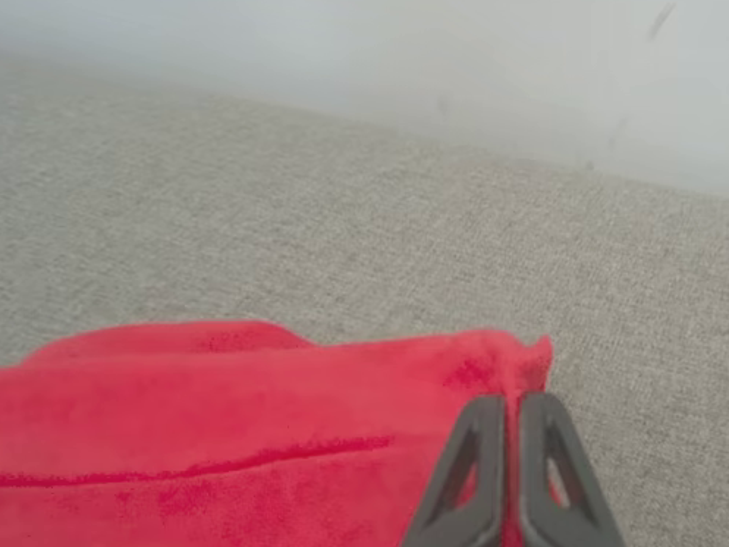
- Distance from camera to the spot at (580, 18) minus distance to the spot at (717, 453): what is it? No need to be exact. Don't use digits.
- twenty-three centimetres
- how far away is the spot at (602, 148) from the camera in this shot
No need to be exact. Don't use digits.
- forty centimetres
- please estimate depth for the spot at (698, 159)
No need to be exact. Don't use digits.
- thirty-seven centimetres
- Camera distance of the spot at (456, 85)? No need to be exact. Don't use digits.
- forty-three centimetres
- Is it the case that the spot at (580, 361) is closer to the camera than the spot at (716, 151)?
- yes
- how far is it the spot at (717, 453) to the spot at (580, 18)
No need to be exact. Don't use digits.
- twenty-eight centimetres
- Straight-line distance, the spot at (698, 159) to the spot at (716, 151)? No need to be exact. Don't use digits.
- one centimetre
